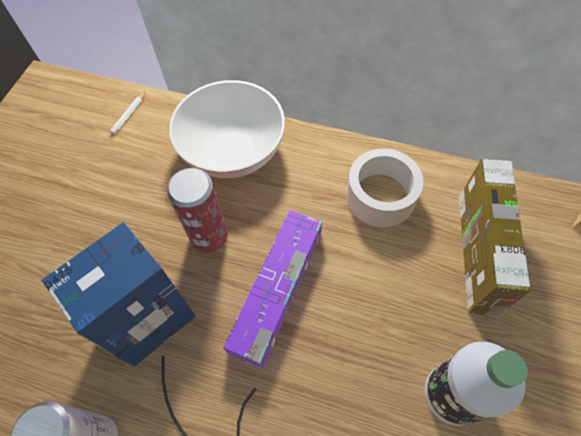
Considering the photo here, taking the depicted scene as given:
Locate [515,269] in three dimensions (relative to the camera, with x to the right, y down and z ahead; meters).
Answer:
(0.251, 0.057, 0.517)

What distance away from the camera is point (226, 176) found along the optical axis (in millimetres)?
646

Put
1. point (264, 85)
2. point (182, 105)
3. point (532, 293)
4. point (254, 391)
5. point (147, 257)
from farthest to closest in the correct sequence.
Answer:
1. point (264, 85)
2. point (182, 105)
3. point (532, 293)
4. point (254, 391)
5. point (147, 257)

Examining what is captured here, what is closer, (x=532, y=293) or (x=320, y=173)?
(x=532, y=293)

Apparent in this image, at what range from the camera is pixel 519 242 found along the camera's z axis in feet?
1.749

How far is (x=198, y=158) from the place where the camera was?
698 mm

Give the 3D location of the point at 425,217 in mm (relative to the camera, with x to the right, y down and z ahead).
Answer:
(191, -1, 658)

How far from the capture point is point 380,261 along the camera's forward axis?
0.628m

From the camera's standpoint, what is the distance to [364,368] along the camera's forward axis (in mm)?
563

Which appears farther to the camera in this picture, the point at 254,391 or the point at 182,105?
the point at 182,105

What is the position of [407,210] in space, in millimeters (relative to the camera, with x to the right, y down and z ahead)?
(157, -10, 625)

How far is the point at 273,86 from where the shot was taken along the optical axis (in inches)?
48.13

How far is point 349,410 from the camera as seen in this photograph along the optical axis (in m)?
0.541

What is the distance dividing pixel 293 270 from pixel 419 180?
213 mm

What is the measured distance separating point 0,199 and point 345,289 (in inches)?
20.58

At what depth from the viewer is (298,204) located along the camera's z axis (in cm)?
67.3

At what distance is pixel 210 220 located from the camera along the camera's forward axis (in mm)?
567

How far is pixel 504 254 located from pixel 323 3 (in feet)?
2.214

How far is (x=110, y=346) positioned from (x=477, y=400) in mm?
368

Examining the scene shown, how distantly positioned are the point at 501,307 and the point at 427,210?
168 mm

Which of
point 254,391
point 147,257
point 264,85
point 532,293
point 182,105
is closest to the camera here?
point 147,257

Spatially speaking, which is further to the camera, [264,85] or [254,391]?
[264,85]

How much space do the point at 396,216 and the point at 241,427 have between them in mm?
329
